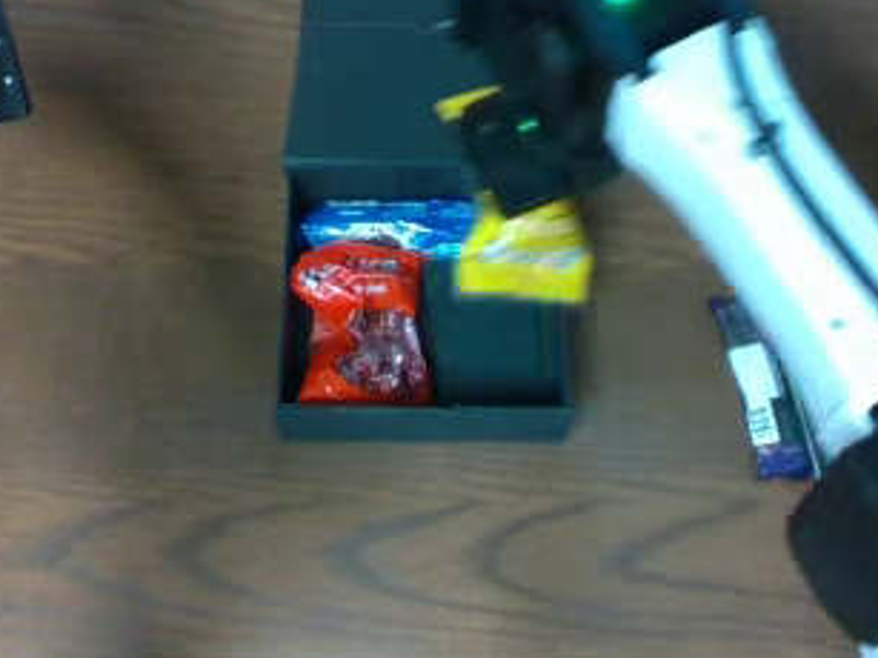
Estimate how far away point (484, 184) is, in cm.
71.4
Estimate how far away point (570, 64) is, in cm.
55.2
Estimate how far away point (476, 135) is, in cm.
71.8
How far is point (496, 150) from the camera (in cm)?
71.8
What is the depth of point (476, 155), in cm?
71.6
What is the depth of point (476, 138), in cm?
71.7
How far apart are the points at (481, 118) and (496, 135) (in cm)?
1.2
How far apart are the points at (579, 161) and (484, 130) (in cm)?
6.0
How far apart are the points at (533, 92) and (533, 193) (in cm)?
7.7
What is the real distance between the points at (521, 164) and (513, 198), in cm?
2.0
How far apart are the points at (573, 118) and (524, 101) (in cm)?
5.4
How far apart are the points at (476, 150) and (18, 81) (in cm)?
25.3
